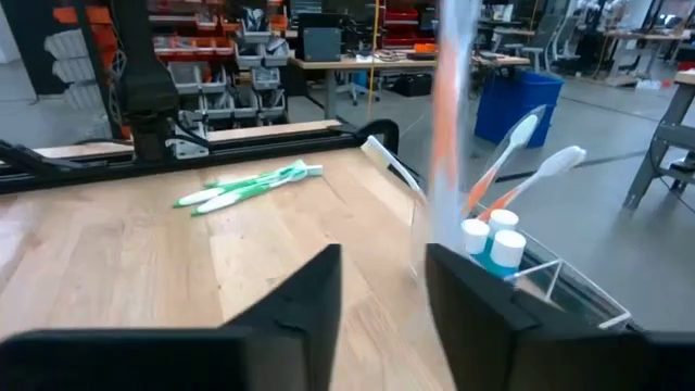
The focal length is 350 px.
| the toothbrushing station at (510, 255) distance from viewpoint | 26.5 cm |
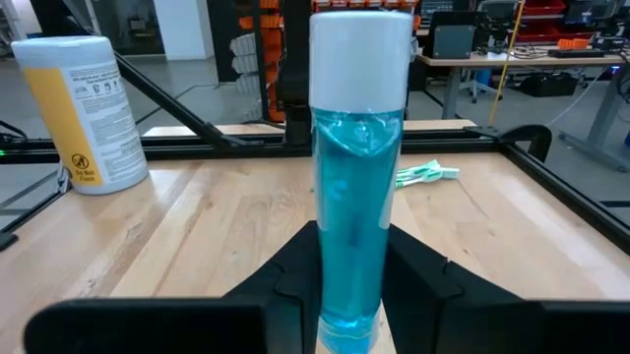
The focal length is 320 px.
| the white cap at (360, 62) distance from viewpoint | 6.6 cm |
